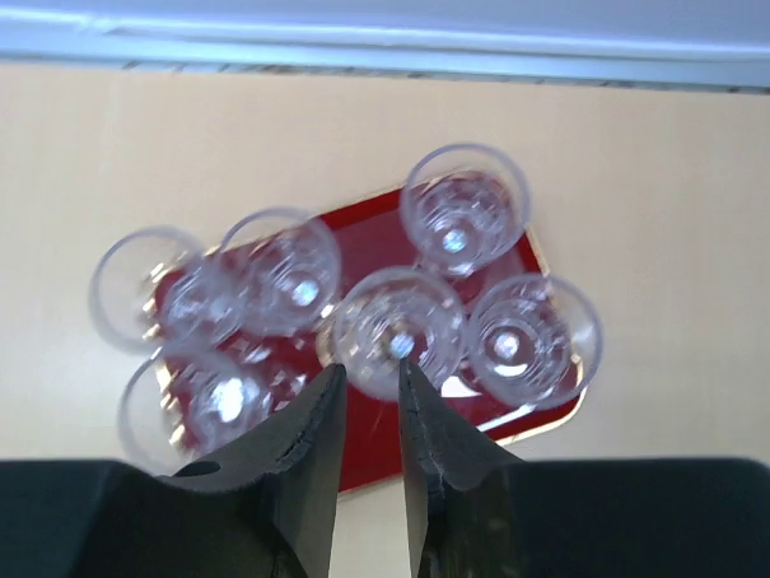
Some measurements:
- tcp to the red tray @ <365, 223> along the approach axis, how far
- 166 millimeters
